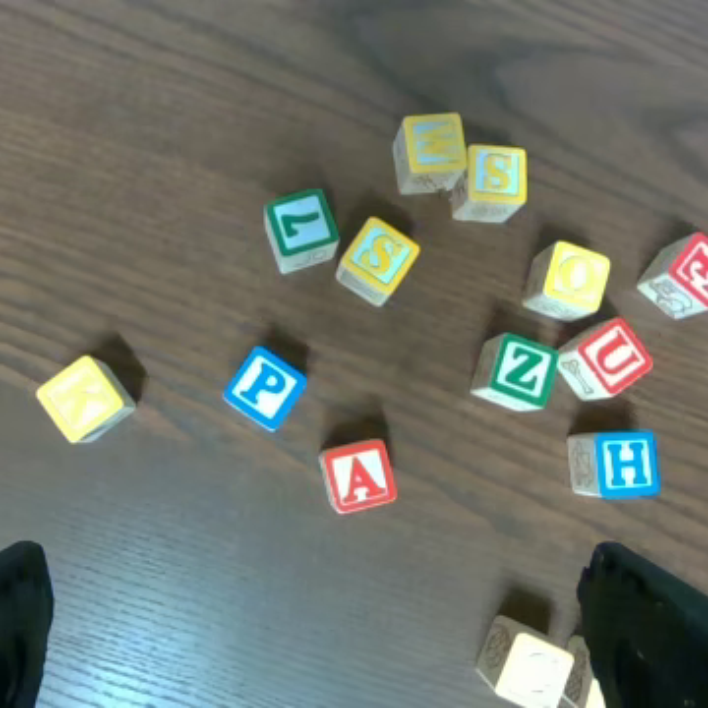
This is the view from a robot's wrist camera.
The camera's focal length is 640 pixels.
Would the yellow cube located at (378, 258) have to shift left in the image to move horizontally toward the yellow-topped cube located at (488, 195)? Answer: No.
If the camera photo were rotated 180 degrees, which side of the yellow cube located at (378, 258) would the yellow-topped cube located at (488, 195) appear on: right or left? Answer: Left.
